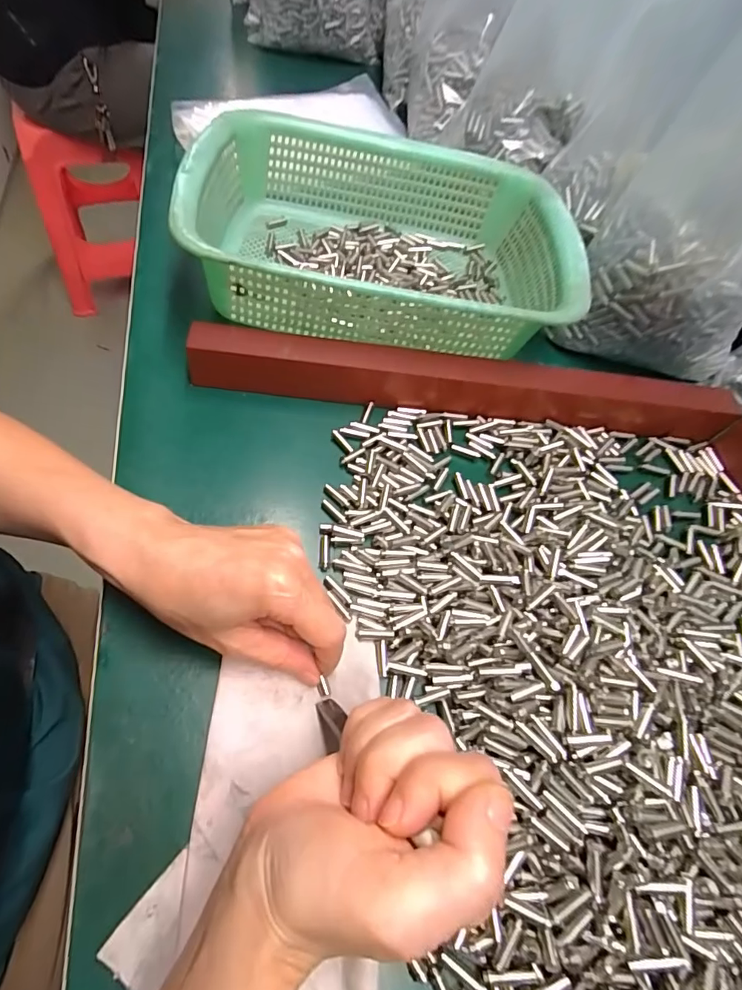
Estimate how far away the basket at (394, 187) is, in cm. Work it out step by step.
Edge pixels: (170, 202), (589, 282)
Physical size: about 34.7 cm
Apparent size = sqrt((589 - 170)^2 + (282 - 202)^2) = 427 px
Focal length: about 480 px
Depth = focal length * physical size / apparent size = 480 * 34.7 / 427 = 39.0 cm
